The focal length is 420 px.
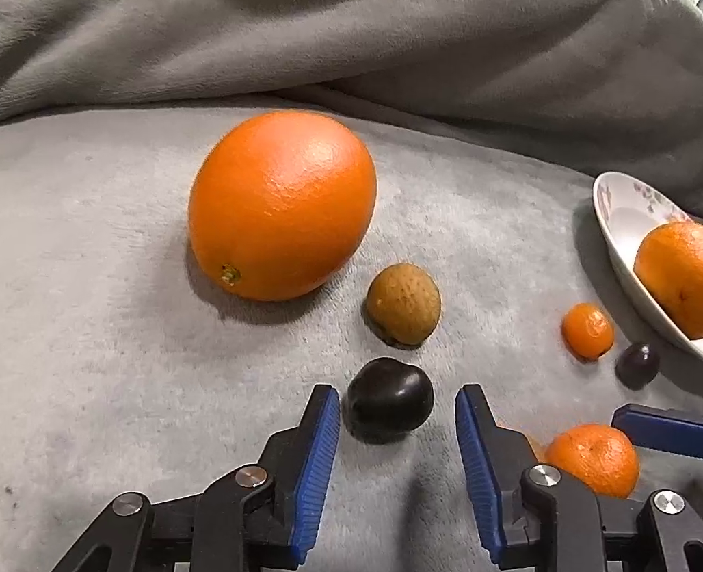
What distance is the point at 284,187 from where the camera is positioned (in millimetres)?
123

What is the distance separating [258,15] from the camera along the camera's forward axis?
0.199 m

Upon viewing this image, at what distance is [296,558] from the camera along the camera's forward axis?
0.067m

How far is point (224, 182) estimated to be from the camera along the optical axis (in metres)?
0.123

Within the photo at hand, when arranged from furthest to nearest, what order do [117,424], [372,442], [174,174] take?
[174,174]
[372,442]
[117,424]

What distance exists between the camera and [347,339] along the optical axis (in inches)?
6.09

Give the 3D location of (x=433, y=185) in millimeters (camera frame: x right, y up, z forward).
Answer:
(45, 57, 230)

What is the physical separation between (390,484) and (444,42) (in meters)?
0.228

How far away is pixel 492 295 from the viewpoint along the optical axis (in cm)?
18.9

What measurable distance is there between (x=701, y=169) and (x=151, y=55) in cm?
50.2

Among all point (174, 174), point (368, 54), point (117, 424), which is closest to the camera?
point (117, 424)

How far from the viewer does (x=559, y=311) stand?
0.644 ft

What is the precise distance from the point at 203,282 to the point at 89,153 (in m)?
0.101

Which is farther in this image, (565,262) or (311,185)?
(565,262)

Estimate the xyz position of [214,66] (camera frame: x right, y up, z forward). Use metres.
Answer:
(-0.078, 0.119, 0.200)

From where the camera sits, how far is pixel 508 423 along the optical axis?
14.8cm

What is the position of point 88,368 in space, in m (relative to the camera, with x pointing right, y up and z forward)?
(-0.087, -0.026, 0.116)

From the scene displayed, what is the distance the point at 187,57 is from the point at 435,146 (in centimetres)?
16.4

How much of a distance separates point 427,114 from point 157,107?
0.179 meters

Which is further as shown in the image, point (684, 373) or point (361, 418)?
point (684, 373)

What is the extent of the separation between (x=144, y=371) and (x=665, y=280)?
246 millimetres

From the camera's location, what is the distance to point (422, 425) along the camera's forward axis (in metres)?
0.140
